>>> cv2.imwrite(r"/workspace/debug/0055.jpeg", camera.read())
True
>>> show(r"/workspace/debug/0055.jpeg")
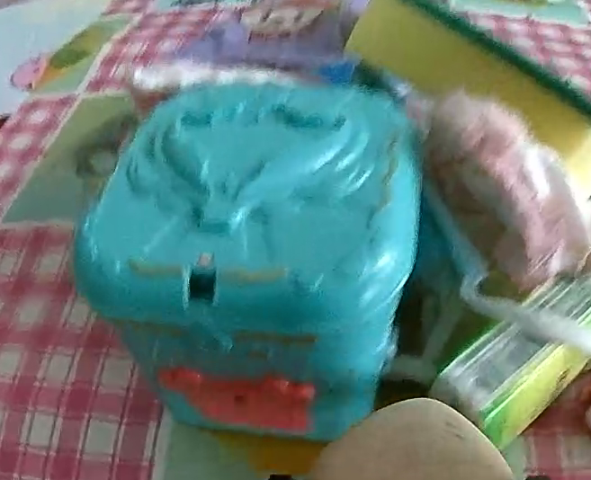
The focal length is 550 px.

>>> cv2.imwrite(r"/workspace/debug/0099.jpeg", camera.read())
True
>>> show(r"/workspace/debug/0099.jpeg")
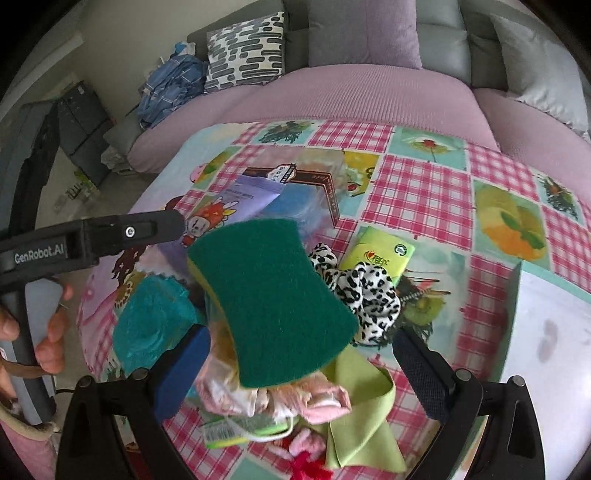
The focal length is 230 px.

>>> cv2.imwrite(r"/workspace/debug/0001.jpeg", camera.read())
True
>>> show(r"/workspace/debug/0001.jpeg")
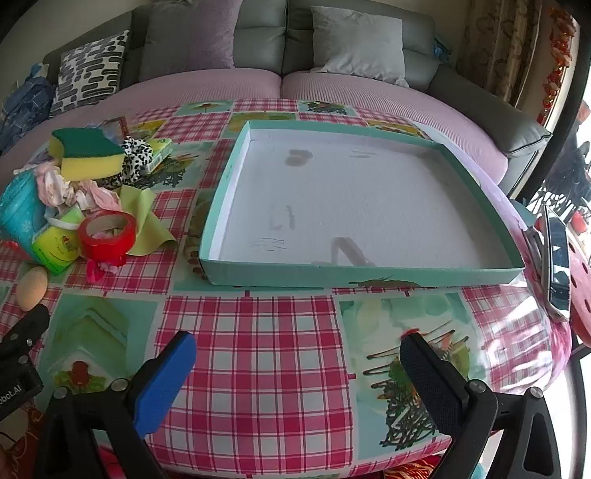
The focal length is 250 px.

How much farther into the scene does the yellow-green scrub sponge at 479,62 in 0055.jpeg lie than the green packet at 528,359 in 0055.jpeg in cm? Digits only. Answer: 2.2
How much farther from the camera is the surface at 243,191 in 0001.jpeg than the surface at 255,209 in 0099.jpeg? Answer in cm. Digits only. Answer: 7.2
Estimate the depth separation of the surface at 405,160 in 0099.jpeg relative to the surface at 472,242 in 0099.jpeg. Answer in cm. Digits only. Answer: 7.6
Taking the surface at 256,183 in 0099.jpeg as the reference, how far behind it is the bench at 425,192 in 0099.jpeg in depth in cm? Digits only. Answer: 3.4
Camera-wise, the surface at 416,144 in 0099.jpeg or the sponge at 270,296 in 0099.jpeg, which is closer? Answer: sponge at 270,296 in 0099.jpeg
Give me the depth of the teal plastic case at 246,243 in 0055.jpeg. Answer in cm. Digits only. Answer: 11.6
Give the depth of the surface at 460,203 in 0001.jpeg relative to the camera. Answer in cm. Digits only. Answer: 25.6
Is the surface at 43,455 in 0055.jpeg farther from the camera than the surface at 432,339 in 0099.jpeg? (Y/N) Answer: Y
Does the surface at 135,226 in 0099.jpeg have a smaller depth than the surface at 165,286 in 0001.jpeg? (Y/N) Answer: Y
